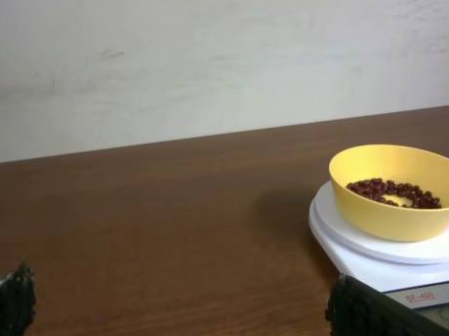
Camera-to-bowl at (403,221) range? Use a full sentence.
As far as I can tell, the bowl at (403,221) is 26.4 centimetres from the camera.

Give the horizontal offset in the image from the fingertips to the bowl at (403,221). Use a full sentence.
The lateral shift required before the jaws line up with the bowl at (403,221) is 18.1 centimetres right.

